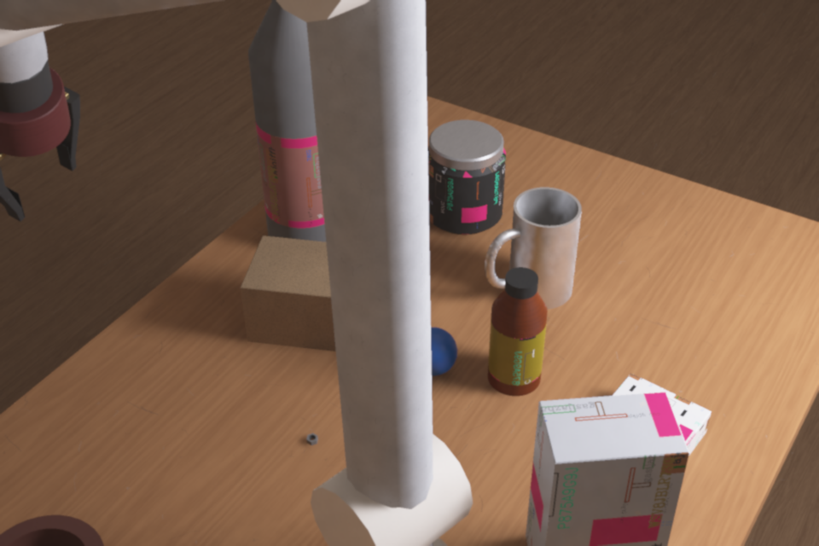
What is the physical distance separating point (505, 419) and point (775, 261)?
38.9 cm

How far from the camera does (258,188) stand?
100.82 inches

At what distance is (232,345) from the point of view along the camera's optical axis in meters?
1.134

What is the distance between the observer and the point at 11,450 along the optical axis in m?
1.029

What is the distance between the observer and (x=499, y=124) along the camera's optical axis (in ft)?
4.751

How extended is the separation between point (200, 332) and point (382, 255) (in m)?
0.550

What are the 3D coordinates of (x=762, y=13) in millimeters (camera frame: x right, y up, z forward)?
(1009, 743, 3207)

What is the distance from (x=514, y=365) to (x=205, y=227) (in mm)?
1515

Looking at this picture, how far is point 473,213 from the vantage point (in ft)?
4.085

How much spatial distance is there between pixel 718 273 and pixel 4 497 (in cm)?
75.6

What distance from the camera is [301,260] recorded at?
1.121 metres

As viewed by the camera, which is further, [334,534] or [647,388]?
[647,388]

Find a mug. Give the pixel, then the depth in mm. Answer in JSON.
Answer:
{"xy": [542, 242], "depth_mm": 1117}

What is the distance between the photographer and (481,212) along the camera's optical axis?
4.094 feet

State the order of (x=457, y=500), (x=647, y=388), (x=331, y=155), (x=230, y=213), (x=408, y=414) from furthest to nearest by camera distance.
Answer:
1. (x=230, y=213)
2. (x=647, y=388)
3. (x=457, y=500)
4. (x=408, y=414)
5. (x=331, y=155)

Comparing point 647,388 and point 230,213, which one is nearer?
point 647,388

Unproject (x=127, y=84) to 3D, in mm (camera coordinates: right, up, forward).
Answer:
(-734, 490, 2918)

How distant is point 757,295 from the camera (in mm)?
1189
